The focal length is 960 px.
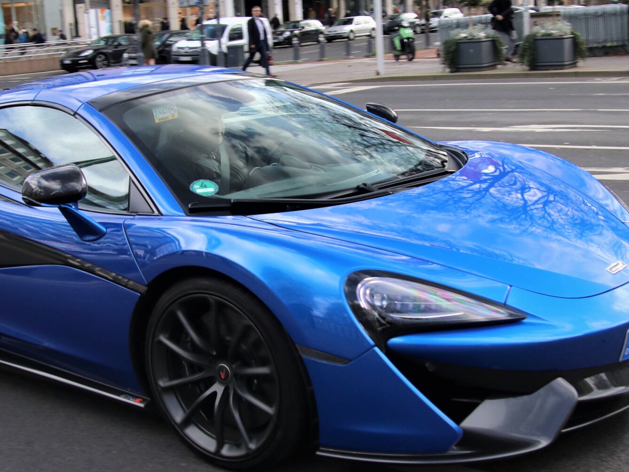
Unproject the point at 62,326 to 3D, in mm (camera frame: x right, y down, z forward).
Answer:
(-940, 338, 3613)

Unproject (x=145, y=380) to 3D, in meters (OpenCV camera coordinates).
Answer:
(-0.60, 0.51, 3.42)

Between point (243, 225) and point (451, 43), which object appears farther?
point (451, 43)

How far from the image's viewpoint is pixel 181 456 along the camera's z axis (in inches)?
132

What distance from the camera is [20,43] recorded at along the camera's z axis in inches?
1716

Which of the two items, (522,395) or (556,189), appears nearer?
(522,395)

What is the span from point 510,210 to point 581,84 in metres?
15.2

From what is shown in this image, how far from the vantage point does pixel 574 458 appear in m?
3.10

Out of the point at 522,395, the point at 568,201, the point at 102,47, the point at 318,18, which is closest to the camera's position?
the point at 522,395

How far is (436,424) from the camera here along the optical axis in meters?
2.78

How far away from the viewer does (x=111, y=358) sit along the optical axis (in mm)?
3483

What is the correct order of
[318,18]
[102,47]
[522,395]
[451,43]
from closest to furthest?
[522,395]
[451,43]
[102,47]
[318,18]

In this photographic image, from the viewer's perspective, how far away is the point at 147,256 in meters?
3.28

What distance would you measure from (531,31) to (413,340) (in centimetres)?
1958

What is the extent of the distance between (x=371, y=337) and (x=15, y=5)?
52625mm

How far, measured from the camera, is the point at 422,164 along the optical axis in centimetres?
398

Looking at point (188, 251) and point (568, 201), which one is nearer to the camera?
point (188, 251)

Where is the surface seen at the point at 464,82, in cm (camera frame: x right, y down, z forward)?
(323, -331, 2062)

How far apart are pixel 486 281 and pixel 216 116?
148 centimetres

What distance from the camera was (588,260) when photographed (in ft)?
10.4

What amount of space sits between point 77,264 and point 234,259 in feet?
2.53

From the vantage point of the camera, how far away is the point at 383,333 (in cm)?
280

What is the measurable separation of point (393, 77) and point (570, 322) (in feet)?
65.8
